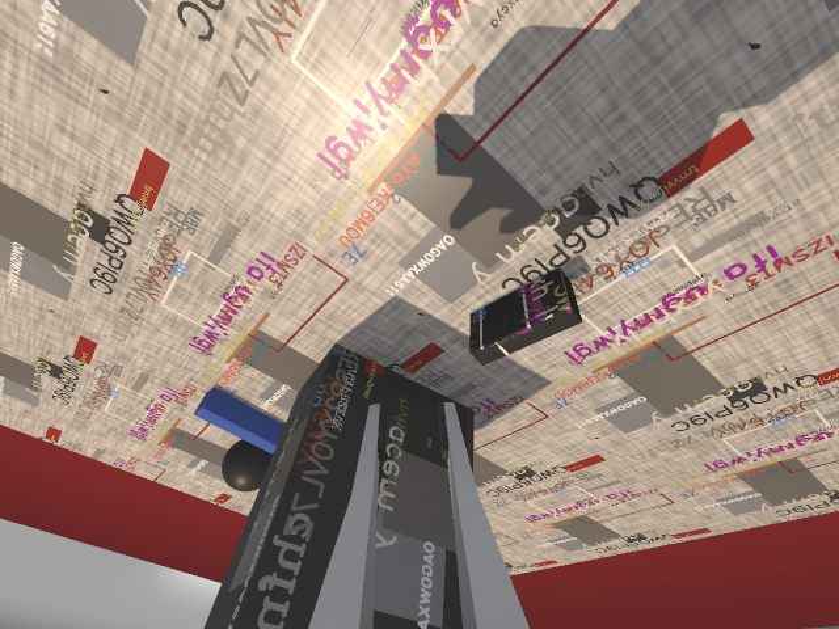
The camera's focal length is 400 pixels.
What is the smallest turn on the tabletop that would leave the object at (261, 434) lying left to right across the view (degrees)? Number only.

45

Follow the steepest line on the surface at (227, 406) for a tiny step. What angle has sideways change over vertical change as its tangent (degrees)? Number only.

0

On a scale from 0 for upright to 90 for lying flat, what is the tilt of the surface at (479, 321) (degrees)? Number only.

0

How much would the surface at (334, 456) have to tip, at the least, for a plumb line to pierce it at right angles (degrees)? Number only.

90

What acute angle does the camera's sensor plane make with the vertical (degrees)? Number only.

47

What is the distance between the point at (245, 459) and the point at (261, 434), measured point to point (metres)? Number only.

0.027

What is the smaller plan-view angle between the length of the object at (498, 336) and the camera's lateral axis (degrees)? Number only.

40

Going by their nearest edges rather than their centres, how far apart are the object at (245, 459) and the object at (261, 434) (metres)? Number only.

0.006

